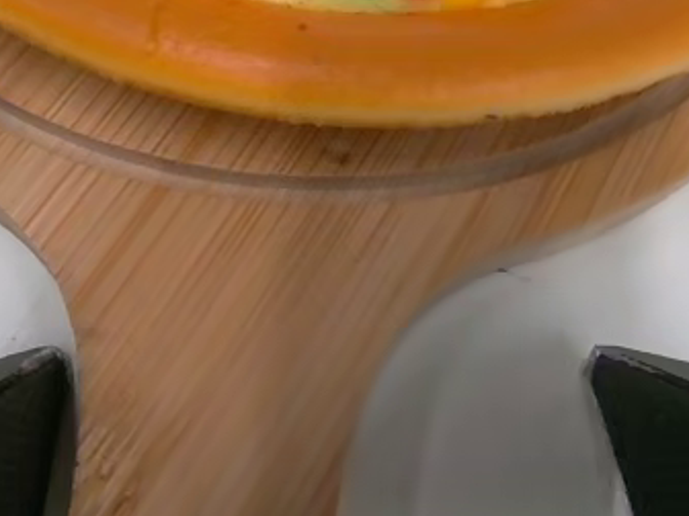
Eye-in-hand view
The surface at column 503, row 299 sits 4.6 inches from the camera.
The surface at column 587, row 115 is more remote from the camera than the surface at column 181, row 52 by 1.0 inches.
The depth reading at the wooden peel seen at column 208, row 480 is 3.6 inches.
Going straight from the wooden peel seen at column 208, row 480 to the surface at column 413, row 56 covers 2.1 inches.
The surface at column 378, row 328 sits 4.0 inches from the camera.
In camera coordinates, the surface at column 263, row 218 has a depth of 4.1 inches.
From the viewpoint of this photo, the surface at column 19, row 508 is 3.4 inches away.
